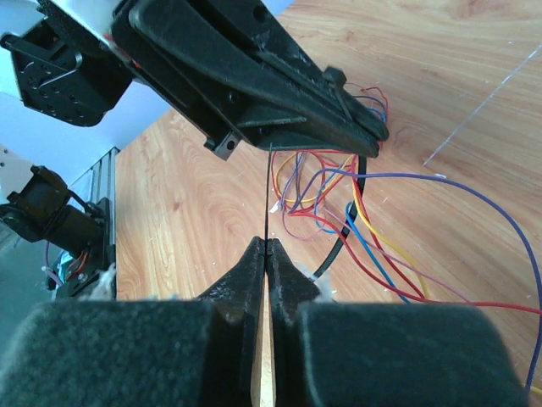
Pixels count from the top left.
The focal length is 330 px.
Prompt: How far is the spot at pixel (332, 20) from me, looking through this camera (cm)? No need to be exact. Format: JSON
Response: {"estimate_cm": 54}

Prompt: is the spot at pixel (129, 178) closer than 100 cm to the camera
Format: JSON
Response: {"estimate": true}

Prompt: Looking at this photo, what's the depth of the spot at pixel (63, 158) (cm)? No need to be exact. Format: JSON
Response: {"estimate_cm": 76}

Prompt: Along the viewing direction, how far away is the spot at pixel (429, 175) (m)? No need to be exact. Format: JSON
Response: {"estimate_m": 0.27}

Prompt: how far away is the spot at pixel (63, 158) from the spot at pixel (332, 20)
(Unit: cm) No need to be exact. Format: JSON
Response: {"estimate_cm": 65}

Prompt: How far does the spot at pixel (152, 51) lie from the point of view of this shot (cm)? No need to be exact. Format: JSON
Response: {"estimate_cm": 15}

